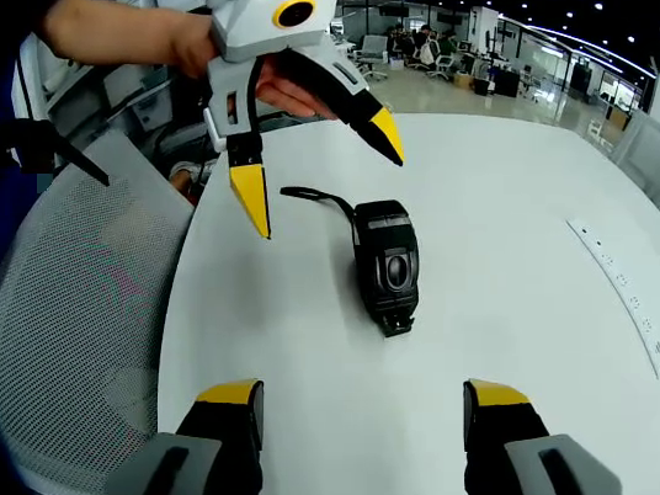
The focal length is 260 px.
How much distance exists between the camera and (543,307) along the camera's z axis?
20.0 centimetres

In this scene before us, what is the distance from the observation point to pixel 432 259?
10.29 inches

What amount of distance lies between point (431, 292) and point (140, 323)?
326mm

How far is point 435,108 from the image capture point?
2728mm

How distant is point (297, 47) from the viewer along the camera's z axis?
0.481ft

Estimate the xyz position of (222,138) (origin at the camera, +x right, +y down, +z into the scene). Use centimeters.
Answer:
(-7.2, -7.2, 15.3)

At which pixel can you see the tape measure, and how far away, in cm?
[389, 265], 18.8 cm

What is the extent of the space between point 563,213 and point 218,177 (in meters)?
0.596

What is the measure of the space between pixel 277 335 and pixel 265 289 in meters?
0.054

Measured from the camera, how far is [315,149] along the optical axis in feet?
1.509

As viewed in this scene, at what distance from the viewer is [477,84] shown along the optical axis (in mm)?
3273

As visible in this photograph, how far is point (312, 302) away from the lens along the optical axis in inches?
9.64

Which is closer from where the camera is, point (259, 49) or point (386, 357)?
point (259, 49)

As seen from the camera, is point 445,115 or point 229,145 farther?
point 445,115

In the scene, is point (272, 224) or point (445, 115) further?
point (445, 115)

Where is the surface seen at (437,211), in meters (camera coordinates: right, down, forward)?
(0.136, -0.048, 0.312)

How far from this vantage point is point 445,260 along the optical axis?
259mm

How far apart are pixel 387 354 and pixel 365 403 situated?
4.6cm
